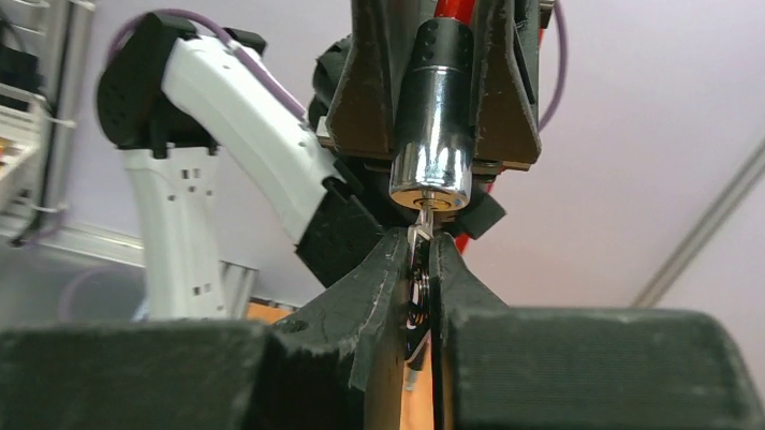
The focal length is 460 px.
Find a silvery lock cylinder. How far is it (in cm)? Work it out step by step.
Pixel: (435, 139)
Endpoints: (429, 205), (443, 18)
Size in the image = √((443 − 429)² + (205 − 18)²) = 188 px
Physical size ≈ 5.6 cm
Depth = focal length × physical size / size in the image = 460 × 5.6 / 188 = 13.7 cm
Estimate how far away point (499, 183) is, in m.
0.750
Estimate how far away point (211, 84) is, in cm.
32.7
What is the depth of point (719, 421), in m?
0.030
